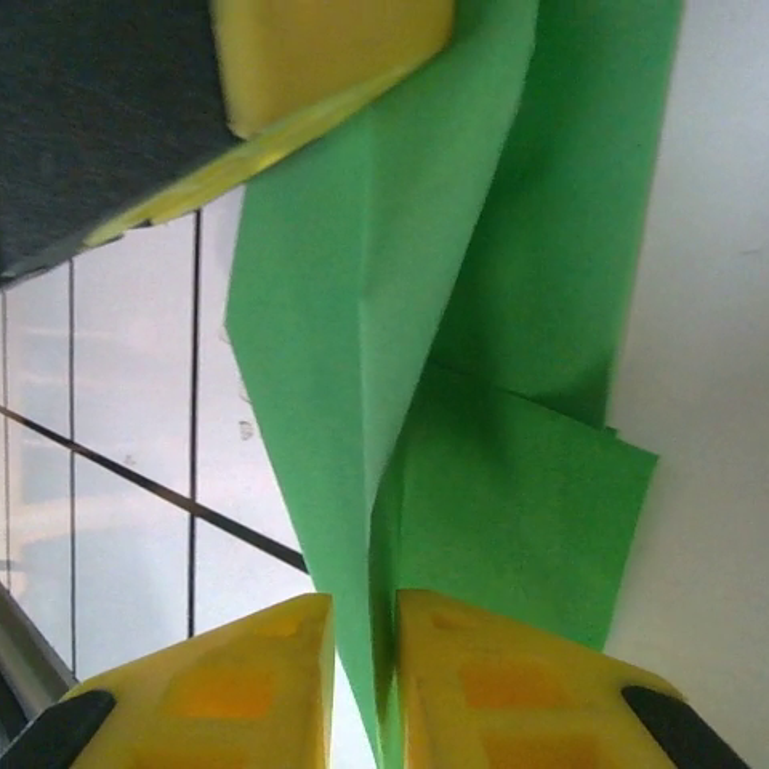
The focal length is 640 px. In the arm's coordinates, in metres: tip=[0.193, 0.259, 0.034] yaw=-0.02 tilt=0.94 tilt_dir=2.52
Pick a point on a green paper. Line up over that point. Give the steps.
Green paper: pixel (478, 289)
Going straight down, the gripper lands at: (466, 590)
Offset right in the picture ≈ 0.006 m
Offset up in the picture ≈ 0.051 m
Picture right, in the arm's axes = (cos(yaw), sin(yaw)) = (cos(-0.02), sin(-0.02)) = (1.000, -0.020)
Picture up, in the arm's axes = (-sin(yaw), cos(yaw)) = (0.020, 1.000)
Move = offset right × picture right + offset up × picture up = 0.006 × (1.000, -0.020) + 0.051 × (0.020, 1.000) = (0.007, 0.051) m
Goal = tip + move = (0.193, 0.259) + (0.007, 0.051) = (0.200, 0.310) m
Distance to move = √(0.007² + 0.051²) = 0.051 m
Lined up before moving (within 0.02 m)? 0.051 ≥ 0.02, so no
